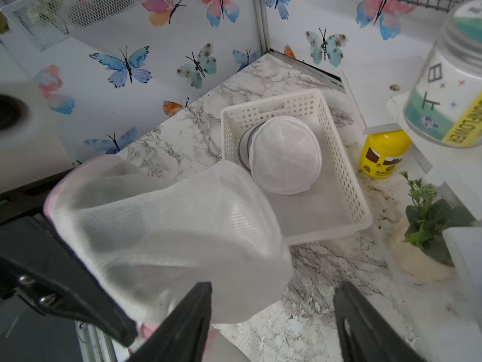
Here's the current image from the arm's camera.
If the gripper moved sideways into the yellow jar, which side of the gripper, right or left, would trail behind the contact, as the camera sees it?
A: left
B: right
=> A
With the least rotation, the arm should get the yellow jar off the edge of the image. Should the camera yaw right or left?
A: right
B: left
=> B
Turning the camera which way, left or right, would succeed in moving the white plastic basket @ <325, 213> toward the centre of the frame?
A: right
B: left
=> A
